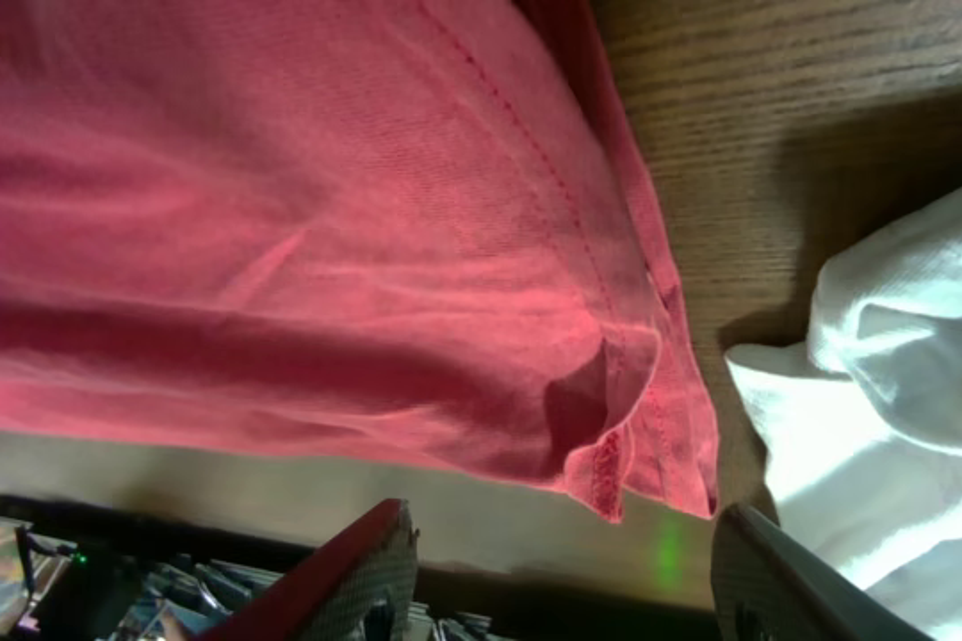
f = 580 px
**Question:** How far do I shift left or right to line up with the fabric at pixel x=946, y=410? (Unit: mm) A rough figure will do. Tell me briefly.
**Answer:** Probably 63 mm right.

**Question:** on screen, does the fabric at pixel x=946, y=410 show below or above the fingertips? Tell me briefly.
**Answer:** The fabric at pixel x=946, y=410 appears above the fingertips in the 2D image.

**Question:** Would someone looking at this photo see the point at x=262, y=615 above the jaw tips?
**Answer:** No.

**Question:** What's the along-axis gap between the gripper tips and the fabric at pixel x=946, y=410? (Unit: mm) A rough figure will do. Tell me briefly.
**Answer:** About 8 mm along the axis.

